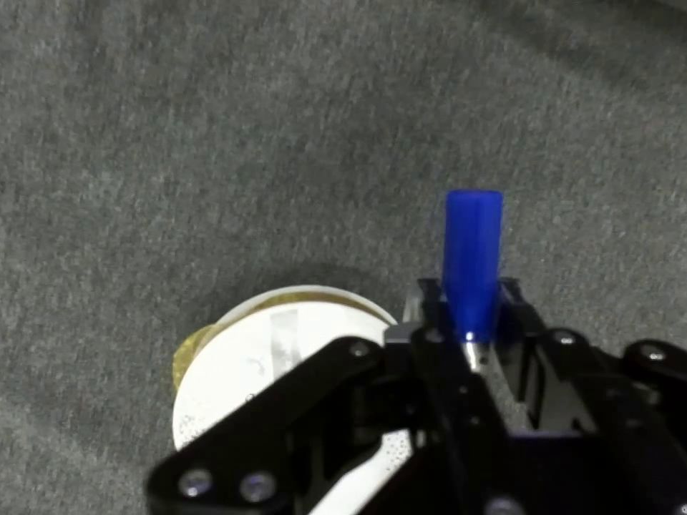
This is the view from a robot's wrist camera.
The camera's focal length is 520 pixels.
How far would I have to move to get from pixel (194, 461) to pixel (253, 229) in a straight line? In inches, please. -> about 5.0 inches
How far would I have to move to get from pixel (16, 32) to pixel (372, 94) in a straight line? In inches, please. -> about 4.8 inches
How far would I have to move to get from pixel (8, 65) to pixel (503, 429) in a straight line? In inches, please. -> about 7.7 inches
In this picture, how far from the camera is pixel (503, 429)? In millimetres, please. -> about 87 millimetres
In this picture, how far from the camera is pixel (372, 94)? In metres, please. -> about 0.196 metres
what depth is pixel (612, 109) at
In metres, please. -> about 0.204 metres
